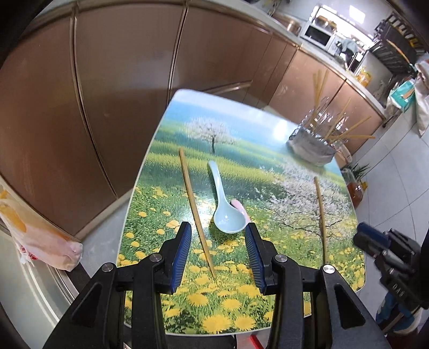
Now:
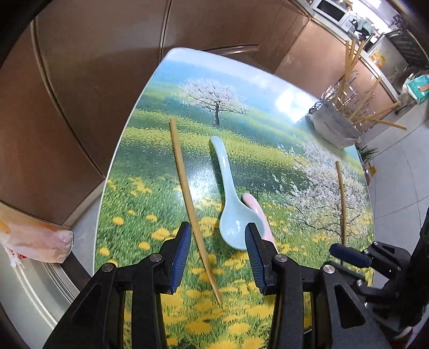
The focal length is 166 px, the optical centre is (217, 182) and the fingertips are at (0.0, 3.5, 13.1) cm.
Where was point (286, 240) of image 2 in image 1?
[267, 234]
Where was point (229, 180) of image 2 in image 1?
[221, 190]
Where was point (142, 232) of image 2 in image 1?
[159, 222]
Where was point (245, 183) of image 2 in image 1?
[233, 193]
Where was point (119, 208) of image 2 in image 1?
[144, 206]
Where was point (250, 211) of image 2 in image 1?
[237, 211]
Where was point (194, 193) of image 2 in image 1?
[196, 198]
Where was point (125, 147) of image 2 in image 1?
[148, 166]
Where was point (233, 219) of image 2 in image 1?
[223, 215]
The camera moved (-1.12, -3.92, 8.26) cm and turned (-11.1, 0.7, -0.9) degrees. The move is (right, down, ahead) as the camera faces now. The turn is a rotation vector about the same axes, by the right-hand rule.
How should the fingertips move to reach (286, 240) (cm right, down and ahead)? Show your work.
In image 1: (267, 234)
Lens distortion: large, but it mostly cancels out here
Without the rotation = (267, 234) rotated by (11.1, -0.7, 0.9) degrees = (262, 201)
Disparity in y = 201 - 240 = -39 px
Pixels from centre = 201 - 182 = 19 px
Depth = (focal length * move down - pixels from centre * move ahead) / disparity = (166 * (-3.92) - 19 * 8.26) / (-39) = (-650.72 - 156.94) / (-39) = -807.66 / (-39) = 20.7 cm
Right of the camera: about 9.6 cm
Down from the camera: about 8.0 cm
Offset = (right, down, depth) - fingertips = (9.6, 8.0, 20.7) - (0.0, 3.5, 13.1) = (9.6, 4.5, 7.6) cm
Would closing now pinch that exact spot? no
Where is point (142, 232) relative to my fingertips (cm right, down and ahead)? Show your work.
In image 1: (159, 222)
Lens distortion: large, but it mostly cancels out here
Without the rotation = (159, 222) rotated by (11.1, -0.7, 0.9) degrees = (158, 188)
Disparity in y = 188 - 232 = -44 px
Pixels from centre = 188 - 182 = 6 px
Depth = (focal length * move down - pixels from centre * move ahead) / disparity = (166 * (-3.92) - 6 * 8.26) / (-44) = (-650.72 - 49.56) / (-44) = -700.28 / (-44) = 15.9 cm
Right of the camera: about -8.1 cm
Down from the camera: about 5.3 cm
Offset = (right, down, depth) - fingertips = (-8.1, 5.3, 15.9) - (0.0, 3.5, 13.1) = (-8.1, 1.8, 2.8) cm
Would closing now pinch that exact spot? no
